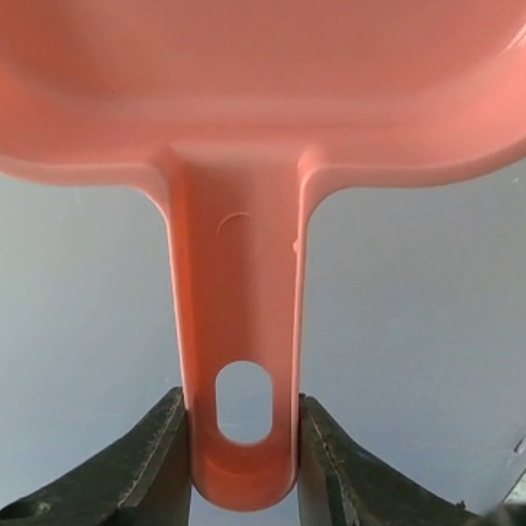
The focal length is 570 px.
[request] So how far is the pink dustpan at 238,100 from the handle at 238,220?
[1] 0.010 m
[2] 0.017 m
[3] 0.029 m
[4] 0.006 m
[reply] [3] 0.029 m
[request] Along the viewing direction, how far away is the handle at 238,220?
[1] 0.062 m
[2] 0.112 m
[reply] [2] 0.112 m
[request] What would you say the width of the handle at 238,220 is?
[1] 0.025 m
[2] 0.006 m
[3] 0.013 m
[4] 0.003 m
[reply] [1] 0.025 m
